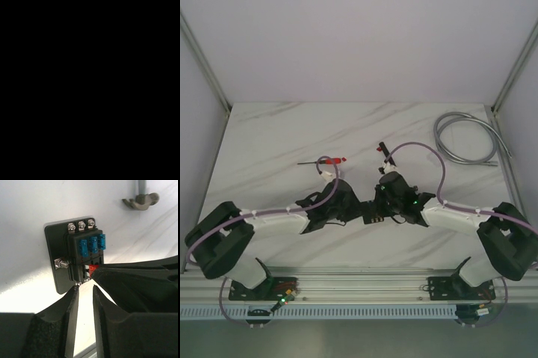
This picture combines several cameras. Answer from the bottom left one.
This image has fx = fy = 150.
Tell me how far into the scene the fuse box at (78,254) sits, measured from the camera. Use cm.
16.1 centimetres.
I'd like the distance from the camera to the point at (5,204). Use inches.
4.7 inches.
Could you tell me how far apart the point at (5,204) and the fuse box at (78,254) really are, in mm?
81 millimetres.
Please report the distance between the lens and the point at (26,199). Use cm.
13.0 centimetres.
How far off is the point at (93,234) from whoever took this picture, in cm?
16.5 centimetres.
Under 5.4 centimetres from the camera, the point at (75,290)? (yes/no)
No.
